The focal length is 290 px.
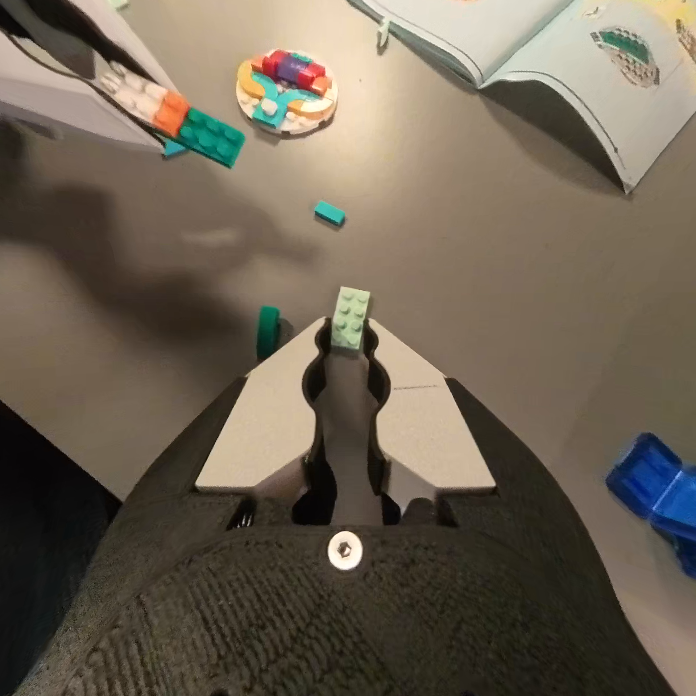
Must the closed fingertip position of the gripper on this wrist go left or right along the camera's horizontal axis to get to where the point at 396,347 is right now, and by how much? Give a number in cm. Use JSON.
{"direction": "right", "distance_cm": 1.9}

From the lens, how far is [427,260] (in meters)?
0.17

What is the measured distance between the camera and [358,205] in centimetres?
17.2

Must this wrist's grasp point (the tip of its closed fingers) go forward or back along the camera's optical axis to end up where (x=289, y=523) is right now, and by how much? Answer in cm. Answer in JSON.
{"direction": "back", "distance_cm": 9.5}

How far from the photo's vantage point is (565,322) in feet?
0.53

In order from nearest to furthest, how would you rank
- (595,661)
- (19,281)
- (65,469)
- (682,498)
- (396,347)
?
1. (595,661)
2. (396,347)
3. (682,498)
4. (19,281)
5. (65,469)

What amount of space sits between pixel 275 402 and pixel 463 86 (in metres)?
0.24

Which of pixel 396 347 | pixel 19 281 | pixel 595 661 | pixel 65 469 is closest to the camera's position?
pixel 595 661

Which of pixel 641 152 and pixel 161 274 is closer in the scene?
pixel 161 274

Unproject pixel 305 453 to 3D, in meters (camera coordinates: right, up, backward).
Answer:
(-0.010, -0.026, -0.071)

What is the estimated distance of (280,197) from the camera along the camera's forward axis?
172 mm

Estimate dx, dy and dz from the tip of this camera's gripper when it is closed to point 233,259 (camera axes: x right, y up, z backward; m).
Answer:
(-0.063, 0.036, -0.009)

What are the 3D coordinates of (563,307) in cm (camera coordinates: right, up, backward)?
(12.0, 2.3, -16.2)

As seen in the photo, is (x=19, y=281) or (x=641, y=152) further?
(x=641, y=152)

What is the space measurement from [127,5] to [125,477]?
1.001 ft

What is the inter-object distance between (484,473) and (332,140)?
0.654ft

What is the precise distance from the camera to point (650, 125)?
0.18 meters

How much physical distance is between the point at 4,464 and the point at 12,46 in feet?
0.61

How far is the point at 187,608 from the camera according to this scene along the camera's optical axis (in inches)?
1.72

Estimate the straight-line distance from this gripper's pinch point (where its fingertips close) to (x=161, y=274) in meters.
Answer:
0.10

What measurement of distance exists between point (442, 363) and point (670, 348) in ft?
0.41

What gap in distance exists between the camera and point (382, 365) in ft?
0.33

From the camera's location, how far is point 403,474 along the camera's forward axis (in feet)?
0.22

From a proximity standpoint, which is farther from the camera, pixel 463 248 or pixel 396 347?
pixel 463 248

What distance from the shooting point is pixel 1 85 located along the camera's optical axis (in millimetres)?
100

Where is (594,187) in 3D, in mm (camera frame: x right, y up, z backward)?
(152, 99, -180)

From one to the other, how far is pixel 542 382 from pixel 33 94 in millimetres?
244
